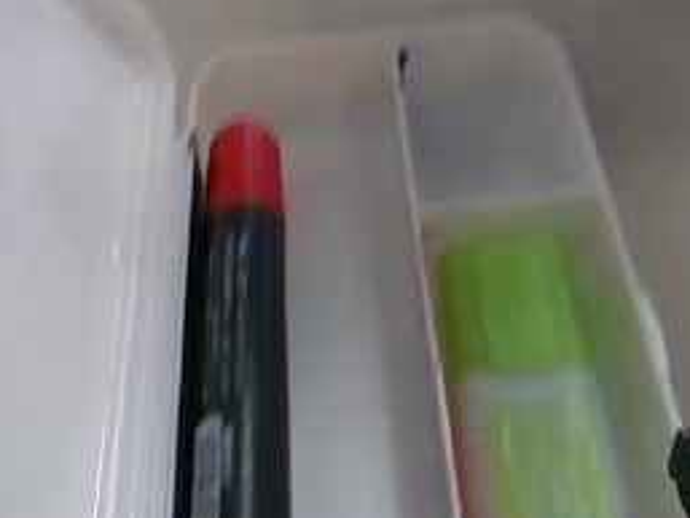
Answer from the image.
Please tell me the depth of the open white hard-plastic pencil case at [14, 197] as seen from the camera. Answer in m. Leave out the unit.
0.189
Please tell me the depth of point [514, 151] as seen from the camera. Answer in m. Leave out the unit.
0.248
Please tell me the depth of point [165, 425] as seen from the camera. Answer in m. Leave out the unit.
0.187
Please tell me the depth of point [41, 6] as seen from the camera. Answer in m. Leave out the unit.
0.225
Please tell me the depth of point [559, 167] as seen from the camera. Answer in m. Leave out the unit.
0.243
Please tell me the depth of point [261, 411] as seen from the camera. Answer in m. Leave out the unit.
0.189
